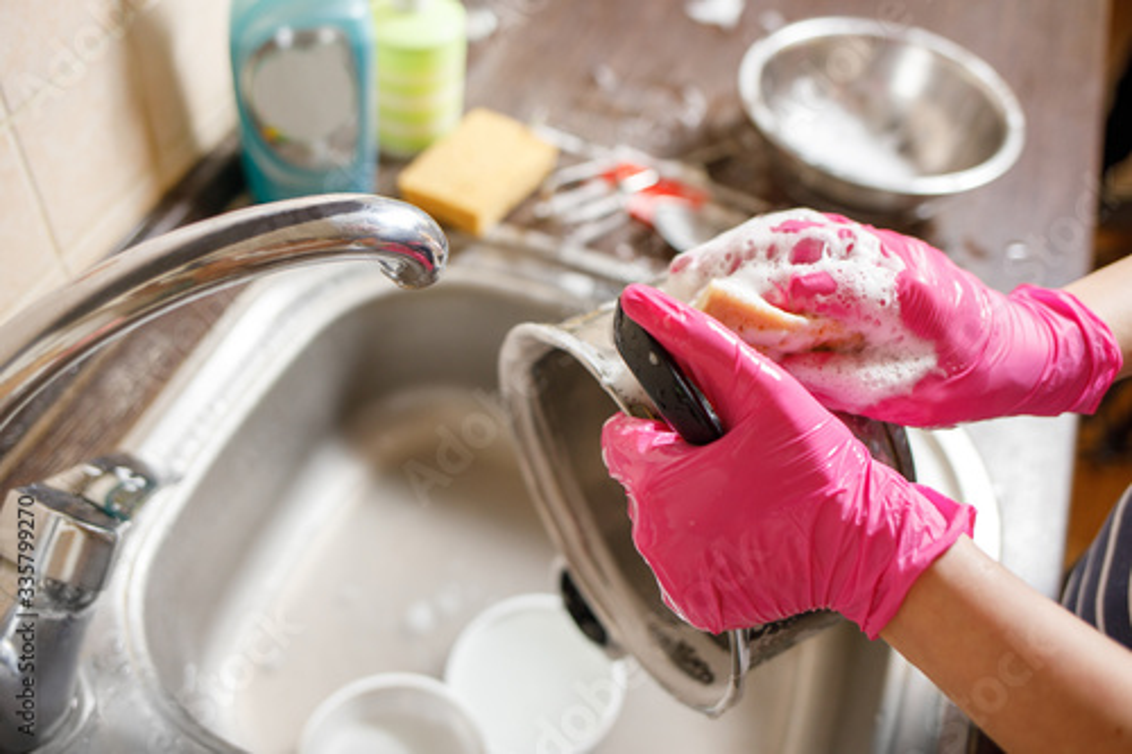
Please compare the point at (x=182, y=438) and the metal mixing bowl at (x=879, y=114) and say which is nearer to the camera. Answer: point at (x=182, y=438)
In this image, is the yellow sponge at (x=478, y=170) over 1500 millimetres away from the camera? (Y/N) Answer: N
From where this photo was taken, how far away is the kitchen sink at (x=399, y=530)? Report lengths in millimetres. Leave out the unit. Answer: 736
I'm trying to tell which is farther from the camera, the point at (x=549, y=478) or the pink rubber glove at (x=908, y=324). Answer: point at (x=549, y=478)
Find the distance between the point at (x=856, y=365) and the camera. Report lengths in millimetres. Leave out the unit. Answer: 513
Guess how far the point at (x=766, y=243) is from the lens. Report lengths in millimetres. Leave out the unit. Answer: 520
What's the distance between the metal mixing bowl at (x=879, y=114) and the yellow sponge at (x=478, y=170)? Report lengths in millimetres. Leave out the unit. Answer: 282
